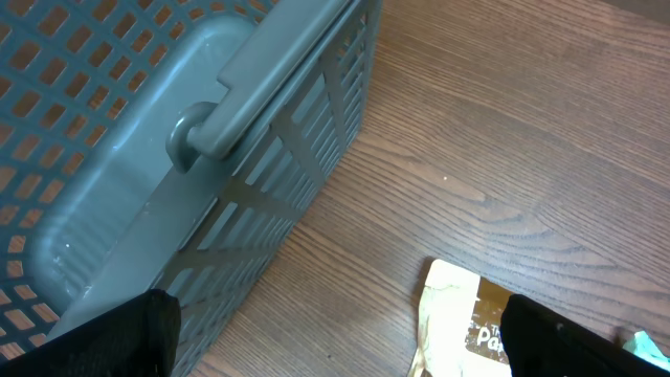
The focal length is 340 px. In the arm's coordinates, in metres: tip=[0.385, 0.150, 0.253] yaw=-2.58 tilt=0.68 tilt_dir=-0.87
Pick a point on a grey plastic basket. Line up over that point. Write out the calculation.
Grey plastic basket: at (178, 220)
Going straight down, the gripper lands at: (362, 277)
Gap right in the image ≈ -0.055 m
Gap up in the image ≈ 0.026 m
Image right, in the arm's axes = (cos(yaw), sin(yaw)) = (cos(-2.58), sin(-2.58)) = (-0.846, -0.533)
Image up, in the arm's axes = (-sin(yaw), cos(yaw)) = (0.533, -0.846)
Move = gap right · image right + gap up · image up = -0.055 · (-0.846, -0.533) + 0.026 · (0.533, -0.846) = (0.060, 0.007) m
Goal = tip + move = (0.385, 0.150) + (0.060, 0.007) = (0.445, 0.157) m
Distance to move = √(0.060² + 0.007²) = 0.060 m
Lined up before moving (within 0.02 m)? 0.060 ≥ 0.02, so no
